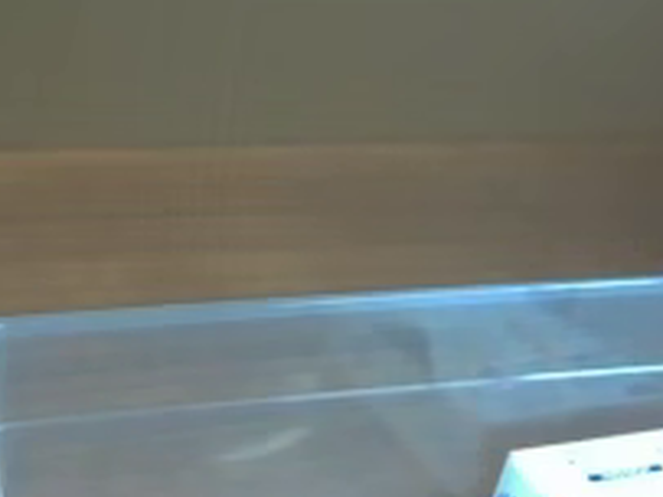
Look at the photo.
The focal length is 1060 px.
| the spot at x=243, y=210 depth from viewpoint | 60 centimetres |
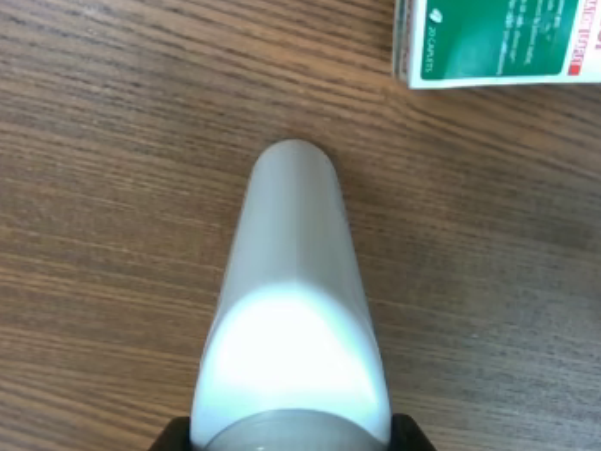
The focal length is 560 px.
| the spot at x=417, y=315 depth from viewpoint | 19 centimetres |
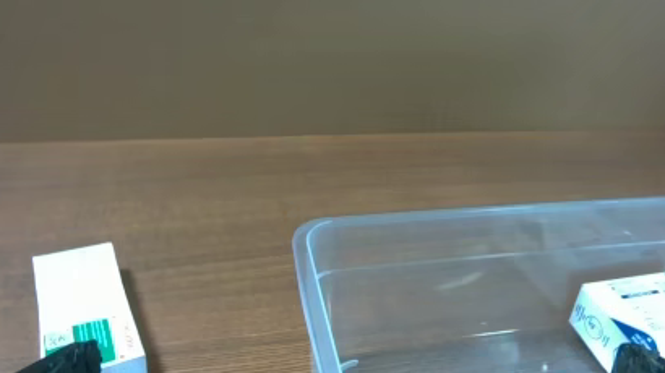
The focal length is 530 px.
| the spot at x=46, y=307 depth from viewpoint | 32 centimetres |
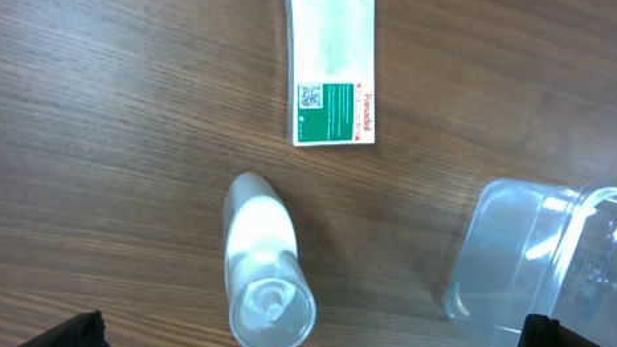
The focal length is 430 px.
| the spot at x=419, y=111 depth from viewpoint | 29 centimetres |
